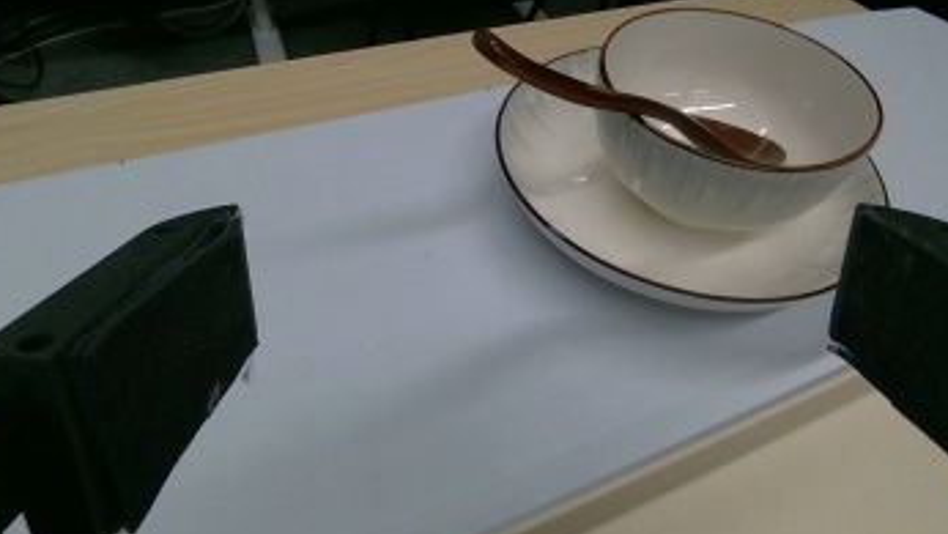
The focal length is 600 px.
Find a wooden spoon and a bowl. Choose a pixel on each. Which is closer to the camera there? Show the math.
Wooden spoon: at (560, 86), depth ≈ 18.9 cm
Bowl: at (721, 64), depth ≈ 28.8 cm
Depths: 18.9 < 28.8
Answer: wooden spoon
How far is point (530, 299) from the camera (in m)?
0.248
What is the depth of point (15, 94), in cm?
138.1
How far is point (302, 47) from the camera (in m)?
1.590
